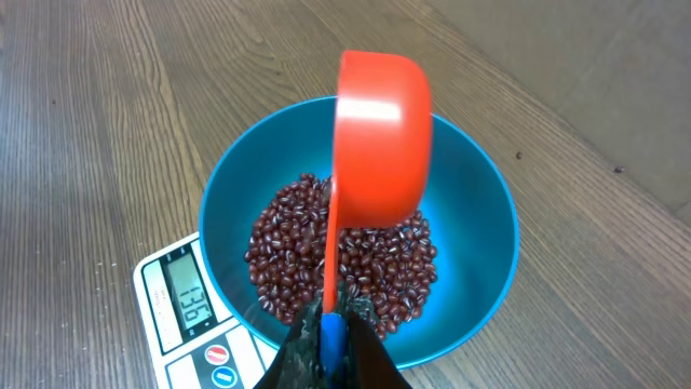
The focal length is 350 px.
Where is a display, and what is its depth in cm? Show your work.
Pixel: (192, 304)
Opposite edges: (175, 296), (202, 286)
Size in the image = √((202 − 175)² + (296 − 286)²) = 29 px
Physical size ≈ 2.0 cm
Distance = focal length × physical size / size in the image = 350 × 2.0 / 29 = 24.1 cm
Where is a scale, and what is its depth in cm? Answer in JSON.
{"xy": [207, 352], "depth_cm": 21.9}
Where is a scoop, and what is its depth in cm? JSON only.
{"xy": [382, 129], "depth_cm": 10.2}
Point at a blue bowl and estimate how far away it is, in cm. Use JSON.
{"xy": [284, 147], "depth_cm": 24.1}
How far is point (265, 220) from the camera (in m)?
0.234
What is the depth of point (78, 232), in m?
0.282
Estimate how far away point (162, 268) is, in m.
0.251
